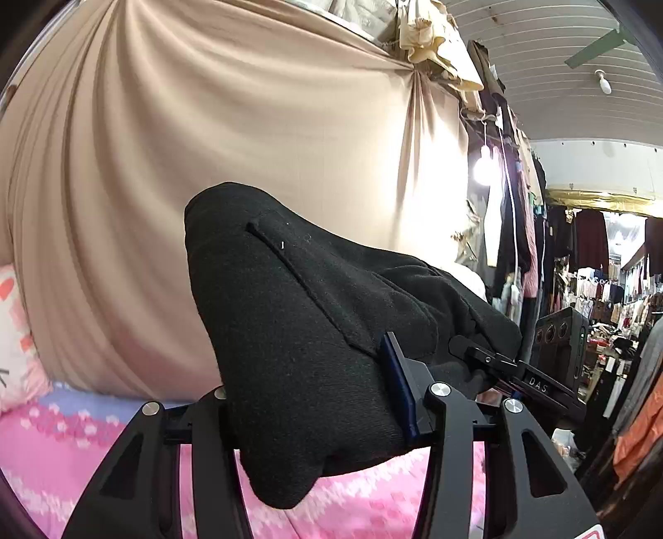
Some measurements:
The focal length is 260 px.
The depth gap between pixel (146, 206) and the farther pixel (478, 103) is 13 inches.
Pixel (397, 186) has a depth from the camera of 28 inches.
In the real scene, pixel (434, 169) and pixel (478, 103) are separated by 16 inches, point to point.
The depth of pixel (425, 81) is 26 inches.
